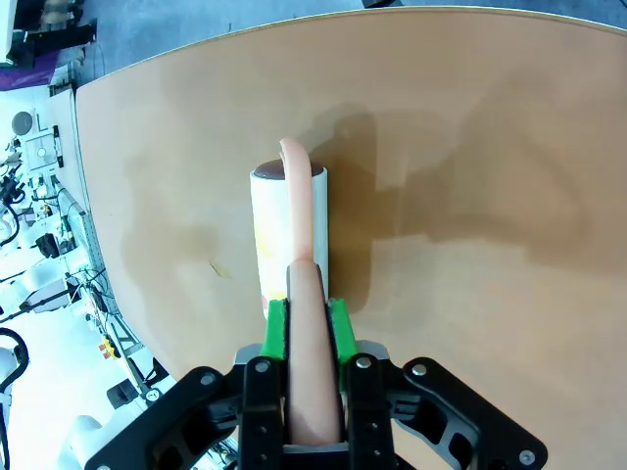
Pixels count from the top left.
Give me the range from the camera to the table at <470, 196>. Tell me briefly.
About 160 mm.
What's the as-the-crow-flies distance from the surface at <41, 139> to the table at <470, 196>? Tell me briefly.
Straight line: 2255 mm.
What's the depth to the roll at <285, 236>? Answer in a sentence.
I'd estimate 186 mm.
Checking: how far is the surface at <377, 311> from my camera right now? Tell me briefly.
226 mm or so.
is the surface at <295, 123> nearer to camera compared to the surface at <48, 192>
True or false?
true
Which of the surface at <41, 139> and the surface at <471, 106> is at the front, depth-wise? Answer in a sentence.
That would be the surface at <471, 106>.
